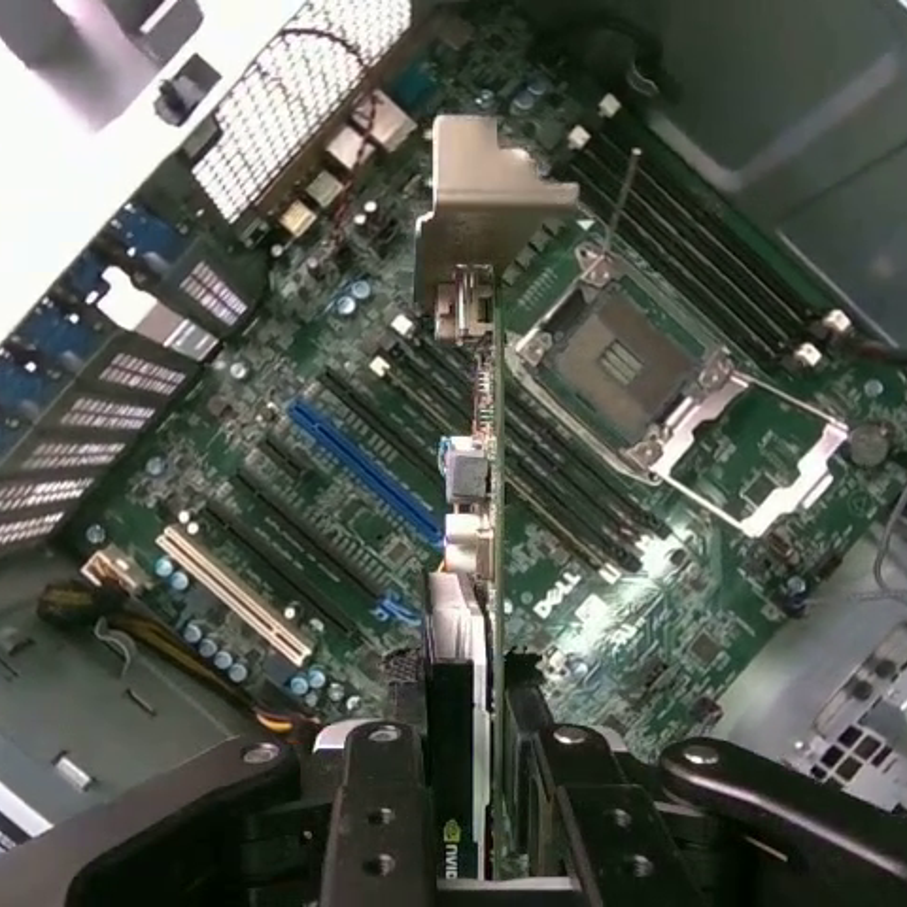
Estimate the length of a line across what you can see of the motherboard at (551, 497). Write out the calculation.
True size ≈ 29.2 cm
Opposite edges: (270, 268), (749, 659)
Apparent size = sqrt((749 - 270)^2 + (659 - 268)^2) = 618 px
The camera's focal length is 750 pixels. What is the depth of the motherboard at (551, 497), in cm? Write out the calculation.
Distance = focal length * true size / apparent size = 750 * 29.2 / 618 = 35.4 cm
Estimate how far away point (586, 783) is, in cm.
9.4
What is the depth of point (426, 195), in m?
0.345
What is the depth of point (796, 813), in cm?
8.7
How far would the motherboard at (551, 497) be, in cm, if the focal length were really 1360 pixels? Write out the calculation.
Distance = focal length * true size / apparent size = 1360 * 29.2 / 618 = 64.3 cm
